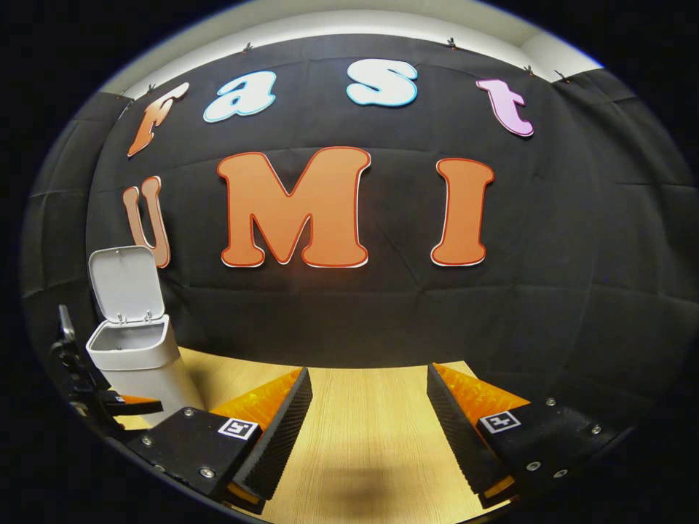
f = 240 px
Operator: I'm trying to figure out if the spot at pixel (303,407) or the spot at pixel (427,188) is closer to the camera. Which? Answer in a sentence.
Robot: In the depth comparison of the spot at pixel (303,407) and the spot at pixel (427,188), the closer one is the spot at pixel (303,407).
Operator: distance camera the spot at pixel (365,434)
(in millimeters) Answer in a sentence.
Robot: Seen from the camera, the spot at pixel (365,434) lies at a depth of 396 mm.
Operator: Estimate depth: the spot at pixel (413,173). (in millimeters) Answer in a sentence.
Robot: The spot at pixel (413,173) has a depth from the camera of 408 mm.
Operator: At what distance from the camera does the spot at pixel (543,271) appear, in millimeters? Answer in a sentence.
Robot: The camera sees the spot at pixel (543,271) at a depth of 435 mm.
